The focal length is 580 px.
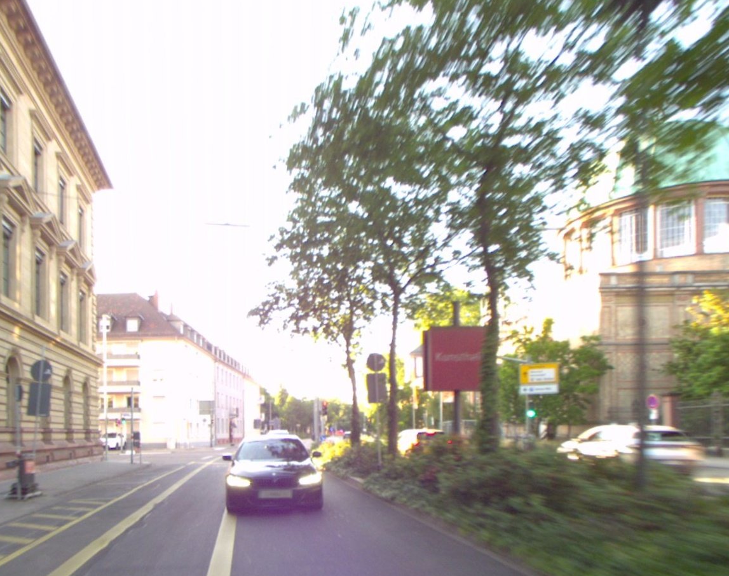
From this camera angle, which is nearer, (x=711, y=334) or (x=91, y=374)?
(x=91, y=374)

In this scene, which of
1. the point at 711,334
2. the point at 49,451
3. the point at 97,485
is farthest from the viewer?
the point at 711,334

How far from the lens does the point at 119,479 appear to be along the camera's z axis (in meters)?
21.0

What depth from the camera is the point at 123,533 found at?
28.7 feet

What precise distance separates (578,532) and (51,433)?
22.2 metres

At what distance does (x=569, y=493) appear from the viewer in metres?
6.90

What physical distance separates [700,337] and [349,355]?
26.4m

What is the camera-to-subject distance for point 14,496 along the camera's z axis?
40.5ft

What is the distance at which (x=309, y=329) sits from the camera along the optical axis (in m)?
21.1

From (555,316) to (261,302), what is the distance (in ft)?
91.0

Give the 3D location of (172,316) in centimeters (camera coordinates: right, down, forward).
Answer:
(-2052, 273, 6014)

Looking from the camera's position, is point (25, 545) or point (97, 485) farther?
point (97, 485)

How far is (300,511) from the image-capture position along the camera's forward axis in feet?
36.1

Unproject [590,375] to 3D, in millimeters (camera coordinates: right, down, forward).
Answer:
(12544, 5180, 35187)

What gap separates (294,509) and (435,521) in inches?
144

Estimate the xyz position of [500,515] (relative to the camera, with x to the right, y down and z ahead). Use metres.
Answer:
(1.75, 2.95, 7.45)

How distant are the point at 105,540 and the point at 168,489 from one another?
319 inches

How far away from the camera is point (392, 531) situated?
873 centimetres

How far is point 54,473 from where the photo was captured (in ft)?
67.7

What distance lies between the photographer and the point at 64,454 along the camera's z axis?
74.9 feet

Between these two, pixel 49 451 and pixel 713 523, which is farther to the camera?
pixel 49 451

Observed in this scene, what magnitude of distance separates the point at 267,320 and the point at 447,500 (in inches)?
491

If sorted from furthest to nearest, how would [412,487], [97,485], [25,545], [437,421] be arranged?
[437,421] → [97,485] → [412,487] → [25,545]
